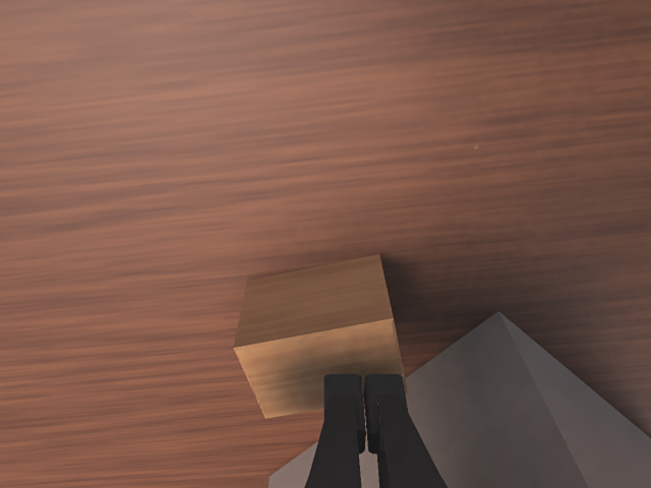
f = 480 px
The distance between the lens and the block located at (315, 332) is 125 mm.
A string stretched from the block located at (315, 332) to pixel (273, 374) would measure 19 mm.
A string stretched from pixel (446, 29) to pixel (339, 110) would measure 32 mm.
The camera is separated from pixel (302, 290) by 142 mm.
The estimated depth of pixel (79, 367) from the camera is 173 mm.
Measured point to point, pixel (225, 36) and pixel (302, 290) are 72 mm apart.
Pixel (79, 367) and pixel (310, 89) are 130 mm apart.
